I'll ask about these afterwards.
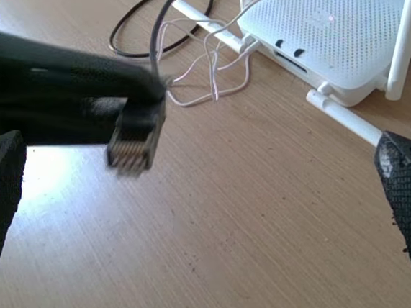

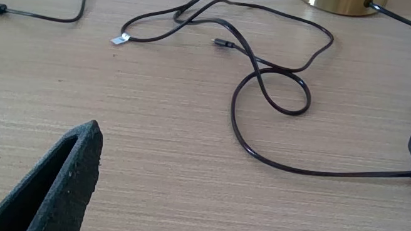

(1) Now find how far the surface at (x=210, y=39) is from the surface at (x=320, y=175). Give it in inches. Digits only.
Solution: 8.1
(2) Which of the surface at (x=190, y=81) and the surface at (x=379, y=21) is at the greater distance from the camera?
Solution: surface at (x=379, y=21)
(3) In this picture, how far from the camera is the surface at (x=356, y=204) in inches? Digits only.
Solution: 12.2
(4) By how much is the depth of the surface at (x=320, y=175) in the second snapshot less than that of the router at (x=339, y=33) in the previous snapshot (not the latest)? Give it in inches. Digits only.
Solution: 5.7
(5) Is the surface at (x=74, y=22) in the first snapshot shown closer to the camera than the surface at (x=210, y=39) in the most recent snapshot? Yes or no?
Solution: no
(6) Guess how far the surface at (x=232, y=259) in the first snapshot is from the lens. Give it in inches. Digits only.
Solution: 17.0
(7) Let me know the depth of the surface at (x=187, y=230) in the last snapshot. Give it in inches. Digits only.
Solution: 11.2
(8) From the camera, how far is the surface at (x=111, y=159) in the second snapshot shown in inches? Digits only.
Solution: 12.9
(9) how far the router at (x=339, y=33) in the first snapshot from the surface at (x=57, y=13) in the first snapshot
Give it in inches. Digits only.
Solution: 20.1
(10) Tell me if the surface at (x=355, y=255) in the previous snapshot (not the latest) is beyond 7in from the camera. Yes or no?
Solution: yes
